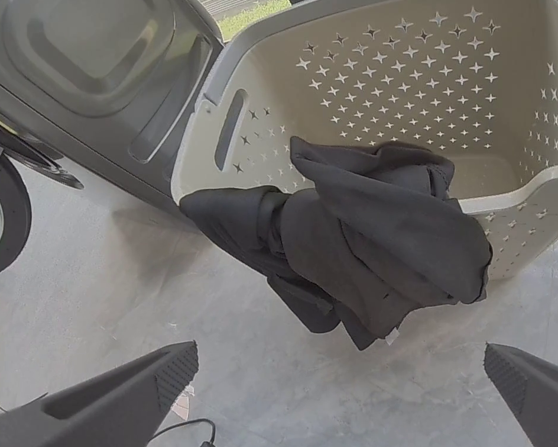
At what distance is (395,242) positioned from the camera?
0.17 m

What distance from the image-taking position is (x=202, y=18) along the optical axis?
0.57 m

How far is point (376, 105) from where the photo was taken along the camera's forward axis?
42.8 cm

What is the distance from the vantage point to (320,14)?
31.3 centimetres

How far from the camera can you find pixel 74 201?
1291 millimetres

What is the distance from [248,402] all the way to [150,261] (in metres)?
0.47

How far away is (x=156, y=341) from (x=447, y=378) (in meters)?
0.64

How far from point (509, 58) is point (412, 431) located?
0.54 meters

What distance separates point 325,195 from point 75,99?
1.480ft

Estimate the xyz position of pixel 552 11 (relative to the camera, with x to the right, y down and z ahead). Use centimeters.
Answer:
(25.4, -20.1, 17.7)

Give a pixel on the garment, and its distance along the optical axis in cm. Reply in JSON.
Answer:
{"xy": [367, 236], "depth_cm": 18.4}

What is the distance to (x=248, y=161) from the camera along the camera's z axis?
1.253 ft

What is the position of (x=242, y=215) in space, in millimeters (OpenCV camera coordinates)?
(-28, -6, 237)

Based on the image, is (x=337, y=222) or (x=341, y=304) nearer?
(x=337, y=222)

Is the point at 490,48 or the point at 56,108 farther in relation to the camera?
the point at 56,108

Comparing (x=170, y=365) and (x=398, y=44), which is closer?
(x=170, y=365)

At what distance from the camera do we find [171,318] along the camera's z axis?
72.8 centimetres

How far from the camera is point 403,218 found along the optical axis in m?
0.17
